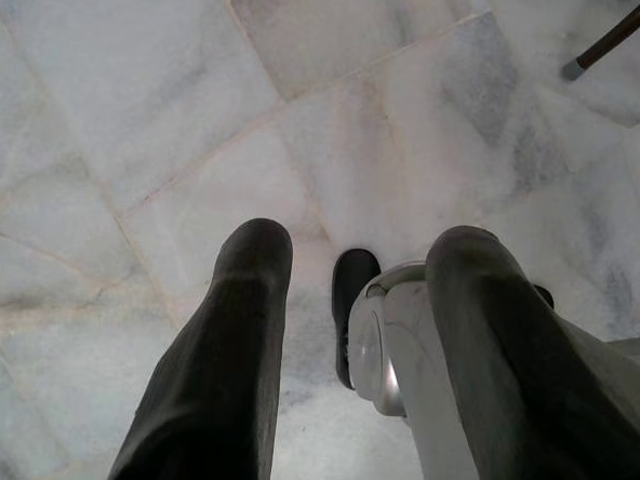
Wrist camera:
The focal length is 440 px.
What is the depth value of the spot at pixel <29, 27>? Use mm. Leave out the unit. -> 631
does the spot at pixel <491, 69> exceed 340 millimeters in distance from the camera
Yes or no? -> Yes.
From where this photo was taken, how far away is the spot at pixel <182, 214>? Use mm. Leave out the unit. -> 635
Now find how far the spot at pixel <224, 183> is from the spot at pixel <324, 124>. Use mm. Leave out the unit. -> 167
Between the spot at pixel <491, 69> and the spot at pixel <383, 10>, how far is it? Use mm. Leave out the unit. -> 181
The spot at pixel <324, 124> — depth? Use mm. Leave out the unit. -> 633
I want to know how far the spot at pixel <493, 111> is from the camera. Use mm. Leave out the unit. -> 637
